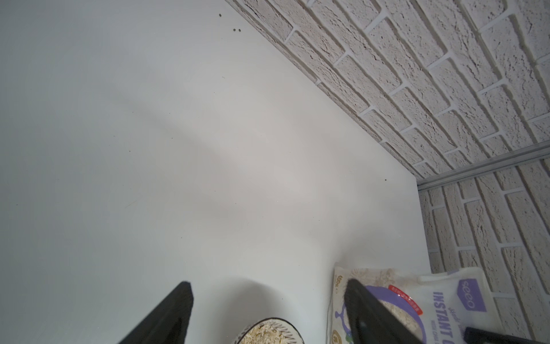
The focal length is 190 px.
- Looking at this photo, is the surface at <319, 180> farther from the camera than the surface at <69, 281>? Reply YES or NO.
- YES
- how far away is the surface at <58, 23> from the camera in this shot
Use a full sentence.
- The distance between the camera and the surface at <58, 23> comes out to 248 mm.
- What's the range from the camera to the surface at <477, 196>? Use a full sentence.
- In this image, the depth of the surface at <477, 196> is roughly 624 mm.
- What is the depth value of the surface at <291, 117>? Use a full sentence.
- Relative to the camera, the surface at <291, 117> sits at a depth of 445 mm.
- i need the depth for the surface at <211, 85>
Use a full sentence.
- Along the camera's viewing axis, the surface at <211, 85> is 350 mm out.
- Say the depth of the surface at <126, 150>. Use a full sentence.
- The z-distance from the camera to the surface at <126, 150> is 245 mm.
